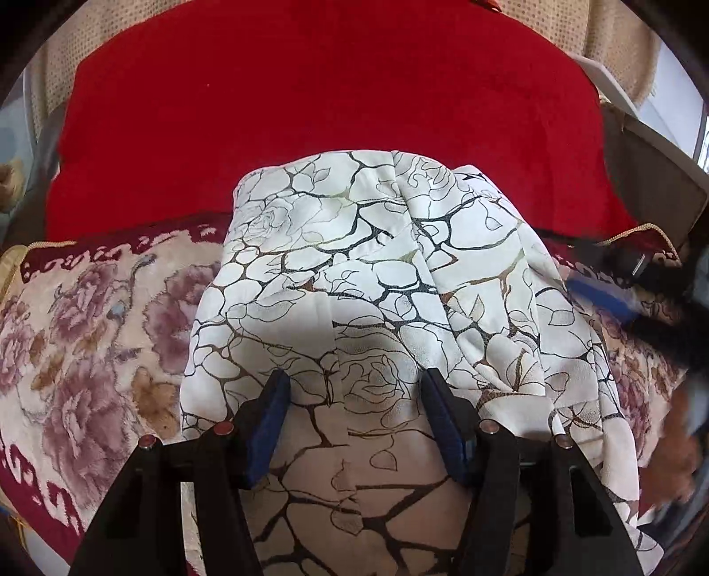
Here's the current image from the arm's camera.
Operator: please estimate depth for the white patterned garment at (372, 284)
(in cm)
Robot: 14.3 centimetres
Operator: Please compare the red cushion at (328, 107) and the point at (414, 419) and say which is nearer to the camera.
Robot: the point at (414, 419)
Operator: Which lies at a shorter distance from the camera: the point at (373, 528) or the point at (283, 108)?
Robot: the point at (373, 528)
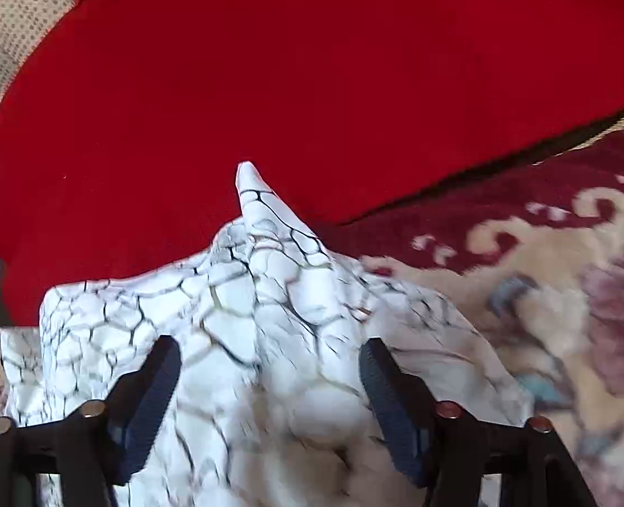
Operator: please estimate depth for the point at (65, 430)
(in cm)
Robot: 5.5 centimetres
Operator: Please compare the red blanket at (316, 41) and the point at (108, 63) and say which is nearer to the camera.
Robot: the red blanket at (316, 41)
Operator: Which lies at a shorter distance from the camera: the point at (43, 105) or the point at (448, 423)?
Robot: the point at (448, 423)
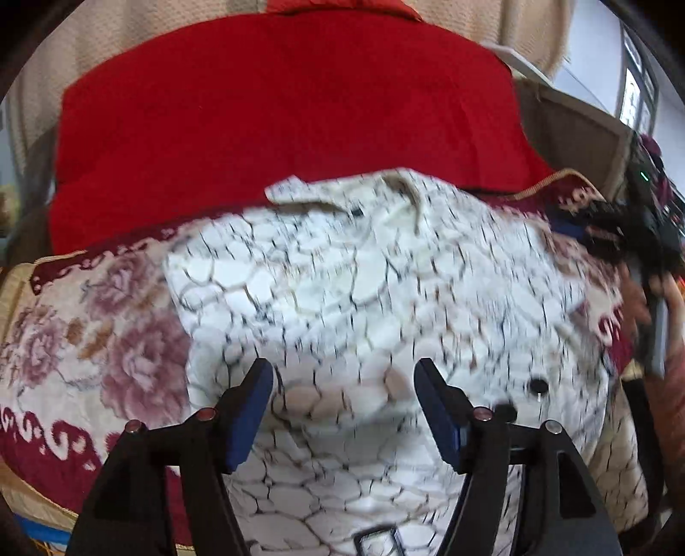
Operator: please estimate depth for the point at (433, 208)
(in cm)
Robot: 31.5 centimetres
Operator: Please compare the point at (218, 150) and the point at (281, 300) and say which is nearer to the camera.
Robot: the point at (281, 300)
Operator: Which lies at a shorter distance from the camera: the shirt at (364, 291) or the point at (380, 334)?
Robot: the point at (380, 334)
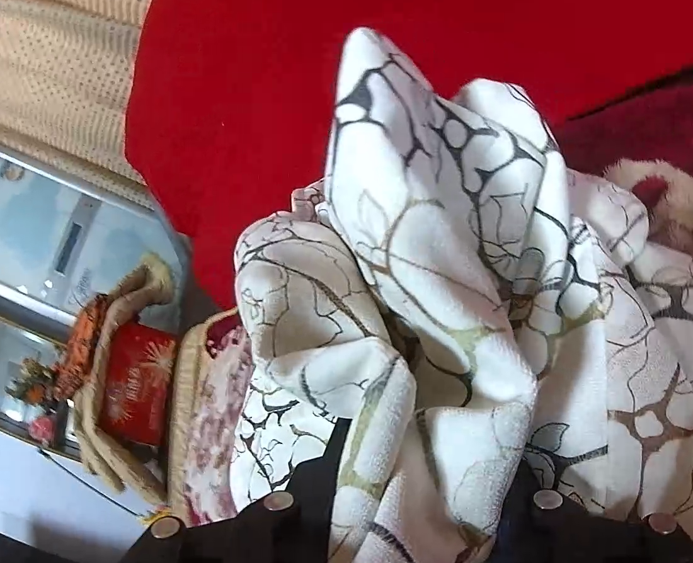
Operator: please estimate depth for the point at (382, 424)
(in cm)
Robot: 7.4 centimetres
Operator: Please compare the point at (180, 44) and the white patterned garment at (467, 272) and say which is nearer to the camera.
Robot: the white patterned garment at (467, 272)
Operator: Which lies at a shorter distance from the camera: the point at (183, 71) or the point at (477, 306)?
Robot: the point at (477, 306)
